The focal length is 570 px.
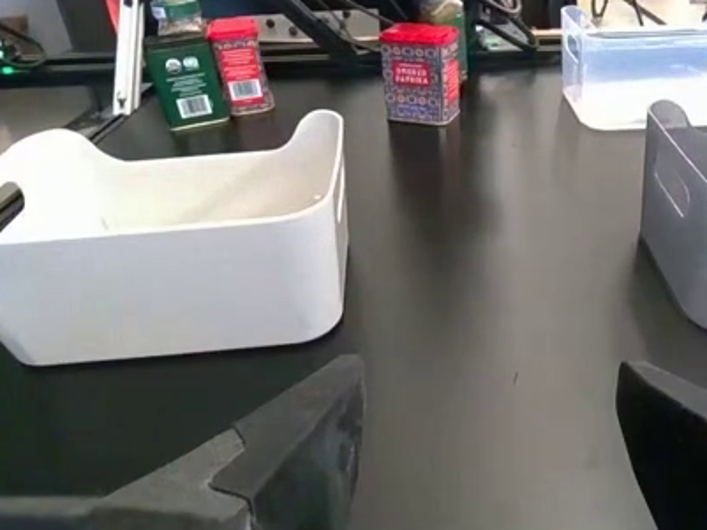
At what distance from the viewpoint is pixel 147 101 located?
694mm

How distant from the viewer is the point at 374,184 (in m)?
0.462

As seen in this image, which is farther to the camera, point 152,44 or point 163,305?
point 152,44

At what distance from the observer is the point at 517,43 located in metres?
0.685

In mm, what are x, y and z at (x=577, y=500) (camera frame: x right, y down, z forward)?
(87, 93, 211)

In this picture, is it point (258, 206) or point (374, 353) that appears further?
point (258, 206)

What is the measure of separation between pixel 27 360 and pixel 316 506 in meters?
0.287

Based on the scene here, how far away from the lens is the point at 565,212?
1.287 feet

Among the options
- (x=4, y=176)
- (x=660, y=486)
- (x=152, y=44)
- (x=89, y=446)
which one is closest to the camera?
(x=660, y=486)

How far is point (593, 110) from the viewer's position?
504 millimetres

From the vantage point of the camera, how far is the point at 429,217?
407mm

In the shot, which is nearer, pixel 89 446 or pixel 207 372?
pixel 89 446

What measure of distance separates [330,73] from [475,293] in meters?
0.474

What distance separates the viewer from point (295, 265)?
0.899 feet

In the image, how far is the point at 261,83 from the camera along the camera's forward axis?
60.9 centimetres

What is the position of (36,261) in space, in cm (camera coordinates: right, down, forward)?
(-13.8, -0.1, 27.6)

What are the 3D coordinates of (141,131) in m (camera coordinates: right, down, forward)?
(-0.207, -0.133, 0.613)

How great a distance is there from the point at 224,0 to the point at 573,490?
98.0 cm

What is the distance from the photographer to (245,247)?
10.47 inches

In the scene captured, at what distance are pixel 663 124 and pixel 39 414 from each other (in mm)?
370

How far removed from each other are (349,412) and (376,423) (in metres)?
0.172

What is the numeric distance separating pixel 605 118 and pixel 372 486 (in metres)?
0.419

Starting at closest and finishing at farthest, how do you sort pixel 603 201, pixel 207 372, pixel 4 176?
1. pixel 207 372
2. pixel 4 176
3. pixel 603 201
